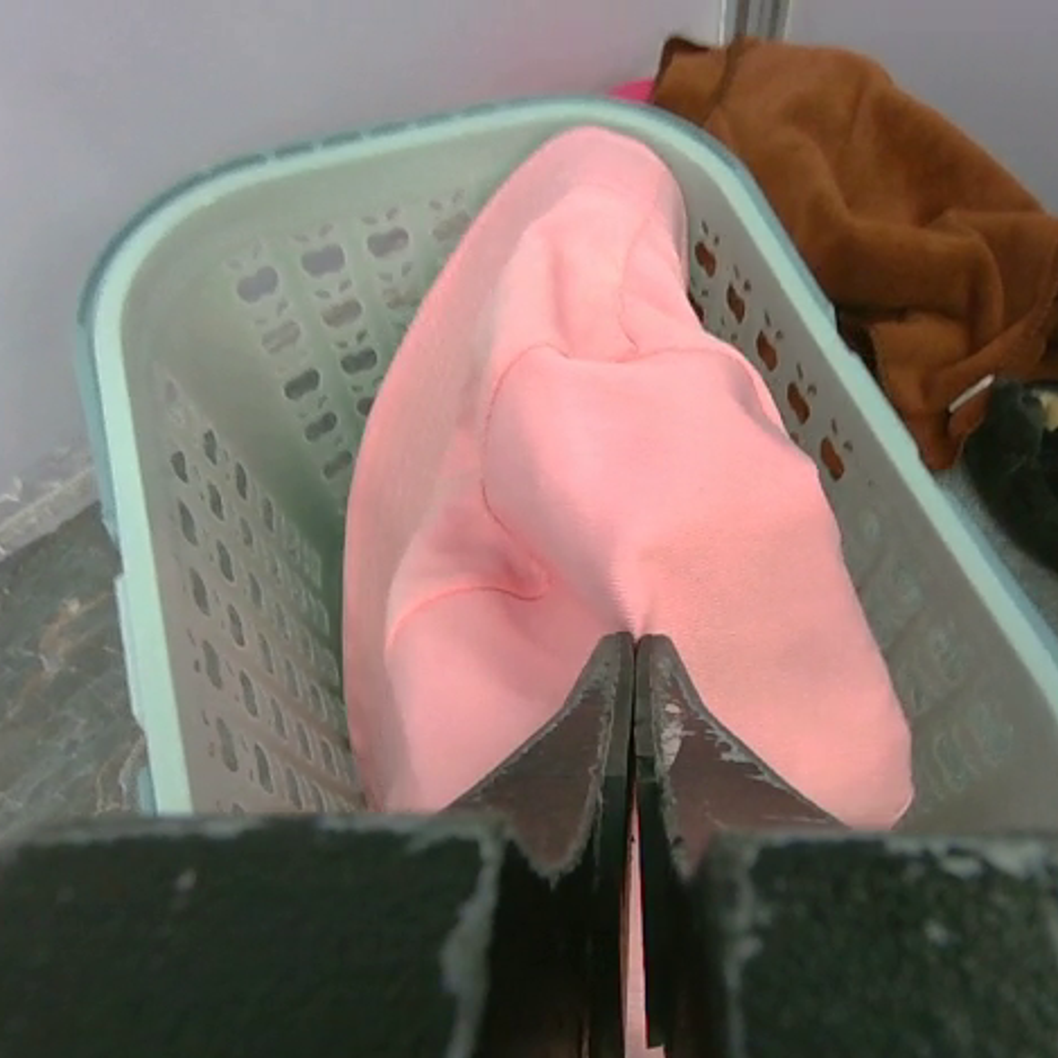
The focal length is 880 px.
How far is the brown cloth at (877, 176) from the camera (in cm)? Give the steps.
Real span ≈ 21.3 cm
Opposite edges: (777, 43), (1031, 380)
Apparent span = sqrt((1031 - 777)^2 + (380 - 43)^2) = 422 px
Distance from the camera = focal length * real span / apparent span = 880 * 21.3 / 422 = 44.4 cm
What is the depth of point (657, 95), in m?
0.41
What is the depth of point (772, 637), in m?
0.18
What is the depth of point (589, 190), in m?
0.24
